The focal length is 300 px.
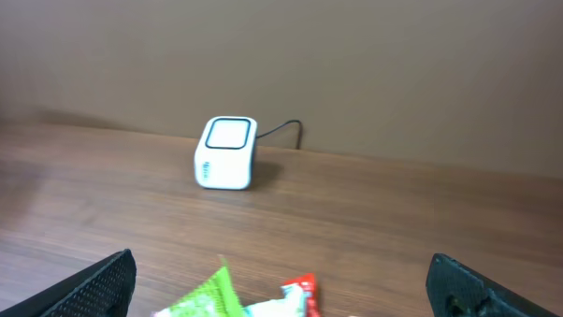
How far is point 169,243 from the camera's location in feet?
1.25

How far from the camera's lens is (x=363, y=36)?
0.53 meters

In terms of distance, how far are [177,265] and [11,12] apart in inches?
29.36

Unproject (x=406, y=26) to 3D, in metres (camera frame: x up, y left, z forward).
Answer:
(0.221, -0.209, 0.502)

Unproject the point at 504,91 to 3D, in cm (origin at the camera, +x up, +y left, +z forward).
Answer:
(11.4, -37.9, 50.9)

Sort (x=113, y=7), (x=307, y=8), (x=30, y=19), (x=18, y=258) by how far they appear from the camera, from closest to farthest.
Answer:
(x=18, y=258) < (x=307, y=8) < (x=113, y=7) < (x=30, y=19)

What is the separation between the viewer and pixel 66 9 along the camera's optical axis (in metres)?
0.64

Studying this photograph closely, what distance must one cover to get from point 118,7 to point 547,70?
790 millimetres

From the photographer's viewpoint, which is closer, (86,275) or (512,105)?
(86,275)

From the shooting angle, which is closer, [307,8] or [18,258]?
[18,258]

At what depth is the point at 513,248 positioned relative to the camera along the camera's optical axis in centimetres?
37.6

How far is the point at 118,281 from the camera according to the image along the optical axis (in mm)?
85

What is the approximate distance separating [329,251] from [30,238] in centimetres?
38.2

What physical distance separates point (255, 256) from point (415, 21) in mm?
446

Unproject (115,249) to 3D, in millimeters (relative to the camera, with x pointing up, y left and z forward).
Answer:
(-111, 204, 370)

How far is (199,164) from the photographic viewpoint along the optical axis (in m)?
0.48

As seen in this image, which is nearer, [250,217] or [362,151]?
[250,217]

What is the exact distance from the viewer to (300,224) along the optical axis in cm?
41.6

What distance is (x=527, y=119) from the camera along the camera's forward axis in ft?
1.71

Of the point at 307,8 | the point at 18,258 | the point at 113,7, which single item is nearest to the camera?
the point at 18,258

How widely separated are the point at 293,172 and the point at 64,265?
35.5 centimetres

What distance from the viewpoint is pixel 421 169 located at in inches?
22.21

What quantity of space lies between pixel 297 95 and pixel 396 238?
1.089 ft
